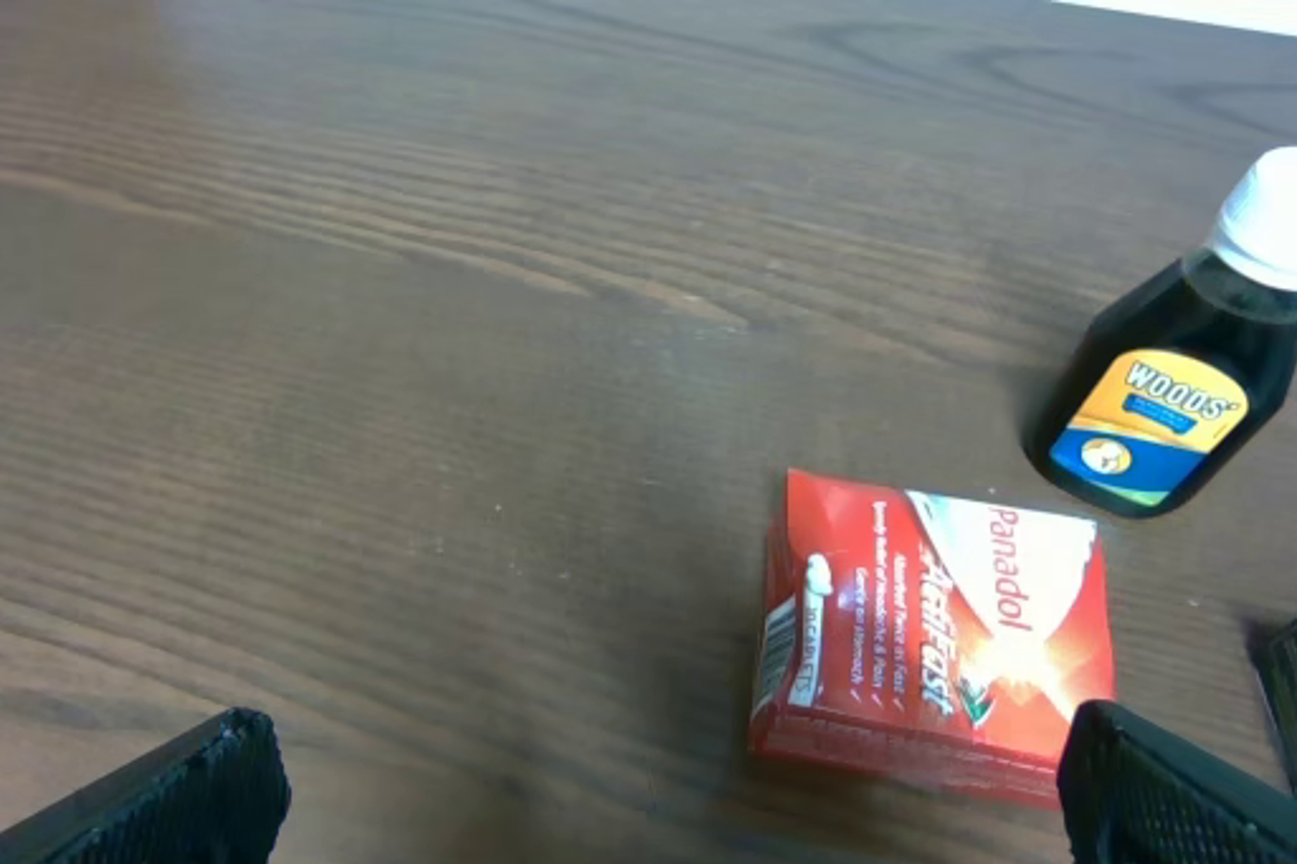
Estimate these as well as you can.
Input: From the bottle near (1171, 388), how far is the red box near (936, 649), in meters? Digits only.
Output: 0.101
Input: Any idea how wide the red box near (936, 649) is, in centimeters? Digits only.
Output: 8.2
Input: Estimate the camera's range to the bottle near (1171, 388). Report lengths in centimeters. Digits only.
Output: 22.1
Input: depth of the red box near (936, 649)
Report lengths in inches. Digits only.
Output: 7.6
